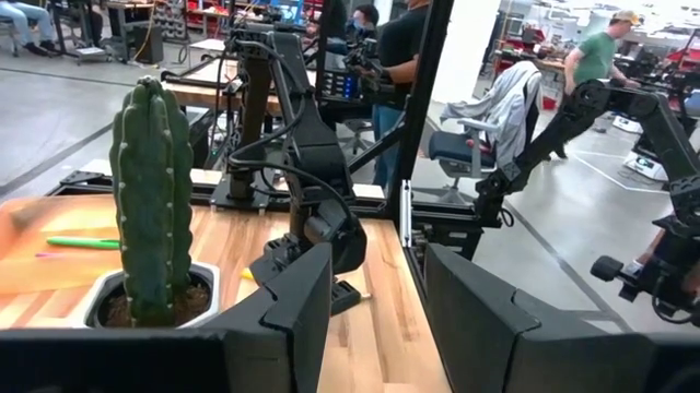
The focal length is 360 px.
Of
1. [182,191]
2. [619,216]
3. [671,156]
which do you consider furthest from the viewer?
[619,216]

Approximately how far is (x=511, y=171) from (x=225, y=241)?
66.5 centimetres

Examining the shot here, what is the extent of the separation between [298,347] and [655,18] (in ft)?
19.667

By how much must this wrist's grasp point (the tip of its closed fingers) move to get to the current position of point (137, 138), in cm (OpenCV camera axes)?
(-18.7, -7.0, 18.0)

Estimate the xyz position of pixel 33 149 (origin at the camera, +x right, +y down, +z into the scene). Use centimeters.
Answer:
(-243.0, -38.5, 266.9)

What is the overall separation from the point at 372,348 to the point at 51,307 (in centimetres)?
47.0

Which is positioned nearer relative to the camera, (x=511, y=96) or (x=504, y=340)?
(x=504, y=340)

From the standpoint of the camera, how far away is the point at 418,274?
0.694m

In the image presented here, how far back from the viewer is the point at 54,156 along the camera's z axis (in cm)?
261.6

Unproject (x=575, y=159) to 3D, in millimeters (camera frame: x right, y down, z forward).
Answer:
(2878, -512, 4531)

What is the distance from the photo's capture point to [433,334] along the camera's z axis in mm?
569

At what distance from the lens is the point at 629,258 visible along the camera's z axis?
8.545 ft

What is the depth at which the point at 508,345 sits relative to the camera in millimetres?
62

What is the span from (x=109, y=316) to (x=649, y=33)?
5.925m

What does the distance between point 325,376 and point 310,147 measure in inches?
12.06

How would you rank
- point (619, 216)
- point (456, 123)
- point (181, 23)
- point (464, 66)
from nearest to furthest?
point (456, 123) → point (619, 216) → point (464, 66) → point (181, 23)

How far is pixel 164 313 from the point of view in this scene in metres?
0.358

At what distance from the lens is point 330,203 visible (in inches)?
17.00

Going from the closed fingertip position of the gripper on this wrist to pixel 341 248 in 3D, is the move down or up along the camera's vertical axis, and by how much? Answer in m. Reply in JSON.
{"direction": "down", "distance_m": 0.039}

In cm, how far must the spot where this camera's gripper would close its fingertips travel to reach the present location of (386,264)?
61.3

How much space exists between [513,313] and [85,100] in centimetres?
477.8

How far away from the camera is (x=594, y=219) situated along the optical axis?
121.14 inches

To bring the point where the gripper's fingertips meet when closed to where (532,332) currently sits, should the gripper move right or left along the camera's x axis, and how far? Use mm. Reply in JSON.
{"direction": "right", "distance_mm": 20}

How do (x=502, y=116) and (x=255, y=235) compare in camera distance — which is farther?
(x=502, y=116)

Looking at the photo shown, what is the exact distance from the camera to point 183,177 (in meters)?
0.327

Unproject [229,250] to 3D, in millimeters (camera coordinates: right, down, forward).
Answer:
(-236, 98, 676)

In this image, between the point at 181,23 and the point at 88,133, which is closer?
the point at 88,133
